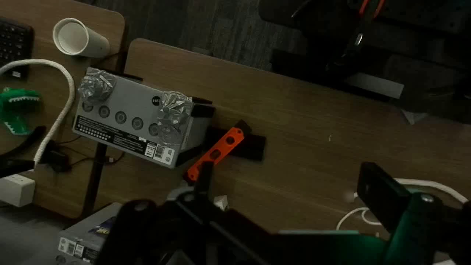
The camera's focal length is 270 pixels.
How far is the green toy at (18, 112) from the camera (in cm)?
76.4
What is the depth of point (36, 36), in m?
0.779
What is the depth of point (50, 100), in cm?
78.8
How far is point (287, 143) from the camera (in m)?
0.701
